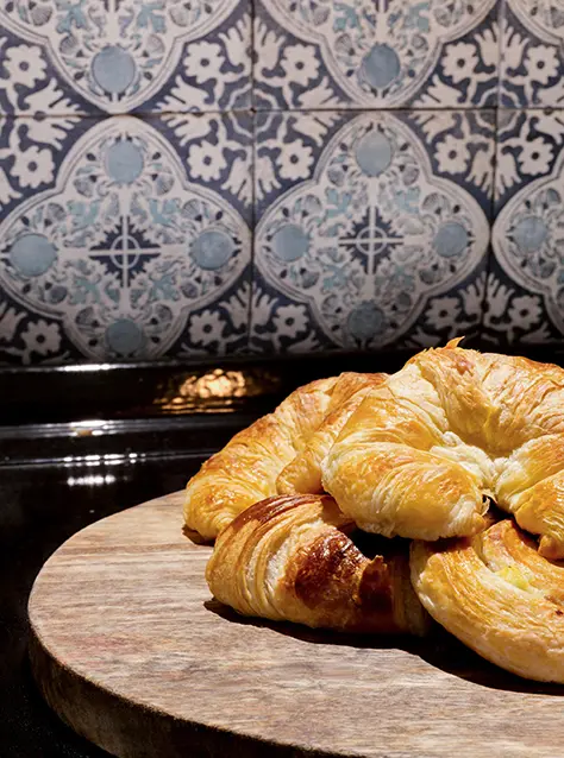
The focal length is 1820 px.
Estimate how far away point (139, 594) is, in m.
0.889
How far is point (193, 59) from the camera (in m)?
1.140
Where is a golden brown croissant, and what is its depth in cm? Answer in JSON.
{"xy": [311, 569], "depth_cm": 84.9}
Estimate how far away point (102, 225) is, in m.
1.157
